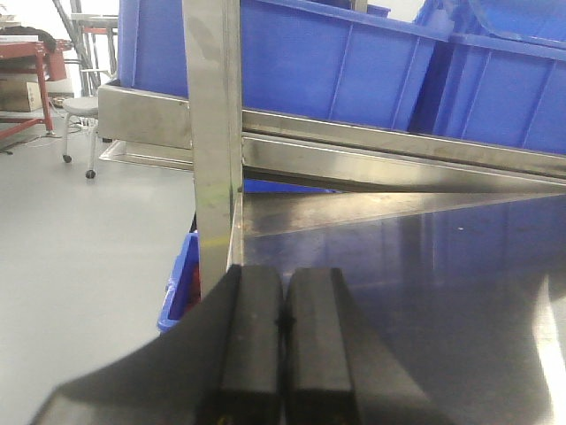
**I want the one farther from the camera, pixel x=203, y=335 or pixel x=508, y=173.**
Pixel x=508, y=173

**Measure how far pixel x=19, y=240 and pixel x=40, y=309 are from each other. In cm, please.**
54.0 cm

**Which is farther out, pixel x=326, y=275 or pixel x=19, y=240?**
Pixel x=19, y=240

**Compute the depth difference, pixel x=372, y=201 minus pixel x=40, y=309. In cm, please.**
-95.6 cm

